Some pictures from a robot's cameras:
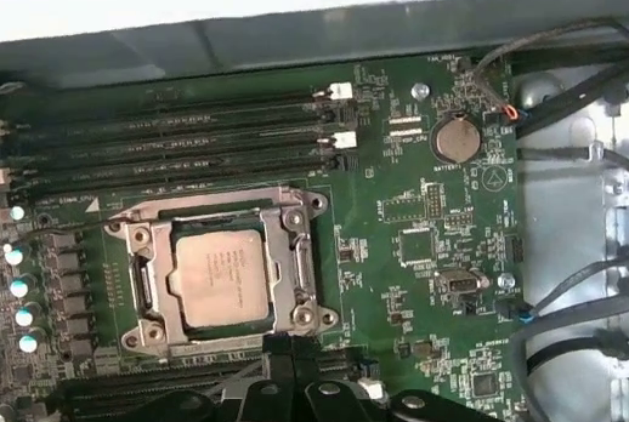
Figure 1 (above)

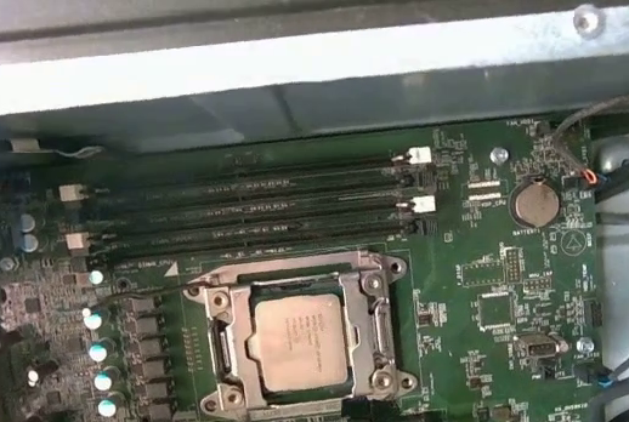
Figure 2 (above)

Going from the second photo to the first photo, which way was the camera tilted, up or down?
Down.

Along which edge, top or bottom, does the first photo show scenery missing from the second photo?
Bottom.

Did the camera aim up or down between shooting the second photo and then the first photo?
Down.

